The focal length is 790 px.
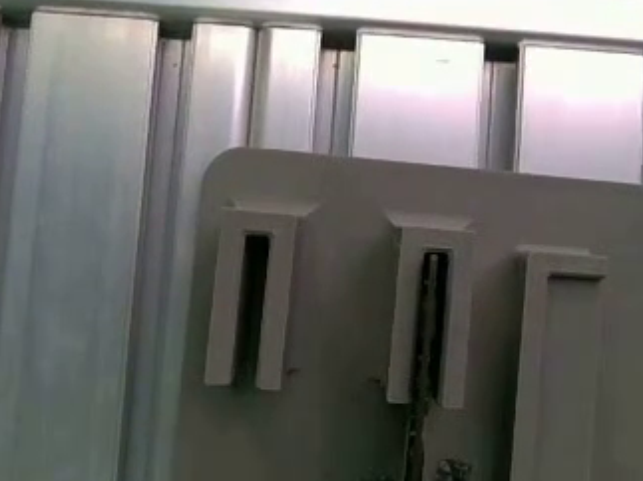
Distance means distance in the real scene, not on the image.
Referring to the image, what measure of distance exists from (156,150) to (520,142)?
8.6 cm

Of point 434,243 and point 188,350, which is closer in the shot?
point 434,243

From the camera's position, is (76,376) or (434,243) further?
(76,376)

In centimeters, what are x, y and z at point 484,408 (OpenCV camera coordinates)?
(3.7, 3.7, 18.1)

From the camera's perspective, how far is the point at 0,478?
188 millimetres

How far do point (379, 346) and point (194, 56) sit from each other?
0.264 feet

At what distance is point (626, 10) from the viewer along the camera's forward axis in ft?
0.604

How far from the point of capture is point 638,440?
0.596 feet

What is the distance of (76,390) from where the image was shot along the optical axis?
0.187 meters

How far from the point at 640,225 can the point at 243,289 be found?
0.091m

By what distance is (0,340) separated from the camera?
0.187 m

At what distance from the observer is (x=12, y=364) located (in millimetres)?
187

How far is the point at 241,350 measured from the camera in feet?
0.540

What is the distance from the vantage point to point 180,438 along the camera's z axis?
183 millimetres

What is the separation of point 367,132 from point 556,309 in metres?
0.058

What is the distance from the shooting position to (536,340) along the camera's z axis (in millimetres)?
170

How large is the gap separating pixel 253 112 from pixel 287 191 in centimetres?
2.2

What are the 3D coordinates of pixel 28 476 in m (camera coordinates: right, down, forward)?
(-0.067, 0.054, 0.188)

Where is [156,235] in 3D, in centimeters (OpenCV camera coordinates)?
(-3.9, -0.1, 18.6)

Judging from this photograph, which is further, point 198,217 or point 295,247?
point 198,217

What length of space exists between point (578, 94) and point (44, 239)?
5.14 inches
